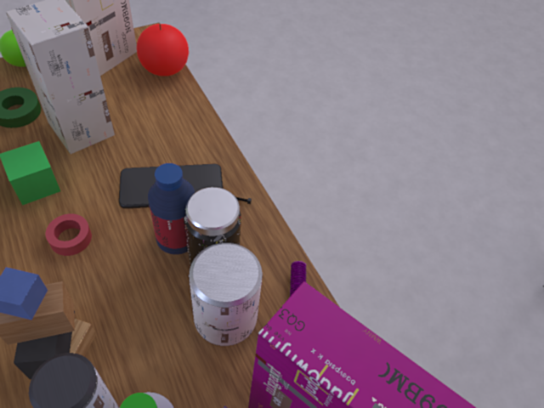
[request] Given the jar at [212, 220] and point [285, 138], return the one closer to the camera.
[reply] The jar at [212, 220].
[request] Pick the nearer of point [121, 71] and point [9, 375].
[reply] Point [9, 375].
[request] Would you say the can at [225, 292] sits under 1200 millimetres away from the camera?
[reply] Yes.
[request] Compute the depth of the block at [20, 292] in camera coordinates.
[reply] About 434 millimetres.
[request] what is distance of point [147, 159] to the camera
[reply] About 736 millimetres.
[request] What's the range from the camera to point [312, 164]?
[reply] About 1950 millimetres.
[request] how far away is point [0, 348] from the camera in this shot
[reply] About 558 millimetres.
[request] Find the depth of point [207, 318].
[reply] About 523 millimetres.
